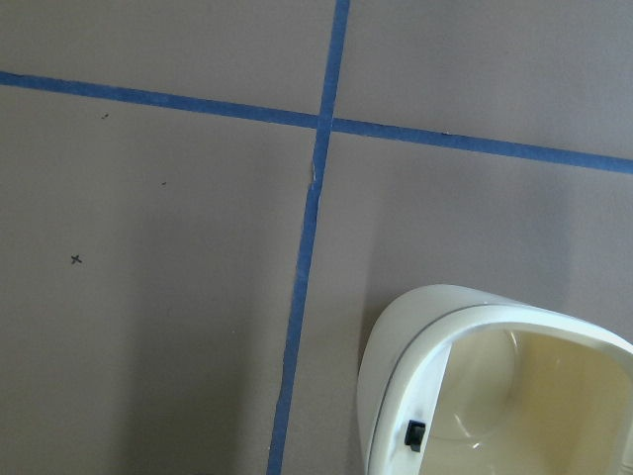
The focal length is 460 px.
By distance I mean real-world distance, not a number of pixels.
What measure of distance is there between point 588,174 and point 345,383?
0.24 m

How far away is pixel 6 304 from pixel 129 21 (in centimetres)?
22.8

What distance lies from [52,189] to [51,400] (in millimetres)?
157

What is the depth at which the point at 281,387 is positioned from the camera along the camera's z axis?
0.34m

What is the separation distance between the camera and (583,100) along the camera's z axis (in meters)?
0.33

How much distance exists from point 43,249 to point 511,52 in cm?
37.3

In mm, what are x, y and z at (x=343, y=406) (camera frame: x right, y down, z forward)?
(19, 126, 340)

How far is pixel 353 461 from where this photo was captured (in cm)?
34.1

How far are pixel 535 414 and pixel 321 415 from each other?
0.15 meters

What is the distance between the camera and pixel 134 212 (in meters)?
0.34

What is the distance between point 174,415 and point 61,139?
0.22m

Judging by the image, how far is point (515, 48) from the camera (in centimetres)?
33.3

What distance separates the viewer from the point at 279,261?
337 millimetres

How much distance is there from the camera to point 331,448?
1.118 ft

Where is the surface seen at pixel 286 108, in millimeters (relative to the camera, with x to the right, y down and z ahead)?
(-23, -93, 334)

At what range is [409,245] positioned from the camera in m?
0.34

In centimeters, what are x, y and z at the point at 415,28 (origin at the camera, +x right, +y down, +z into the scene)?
(7.1, -15.1, 33.3)

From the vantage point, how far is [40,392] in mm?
340
